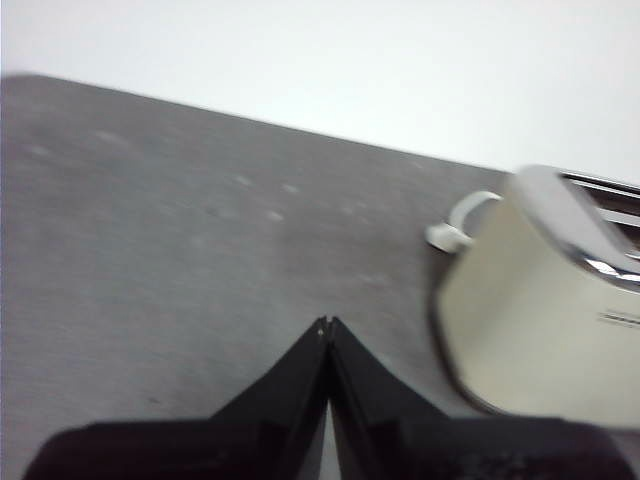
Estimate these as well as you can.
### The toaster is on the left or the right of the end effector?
Going by the photo, right.

